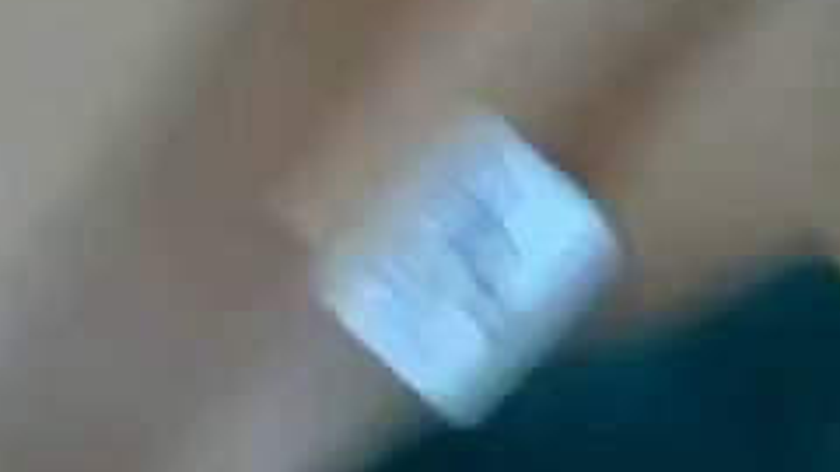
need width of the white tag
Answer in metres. 0.052
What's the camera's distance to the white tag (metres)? 0.231
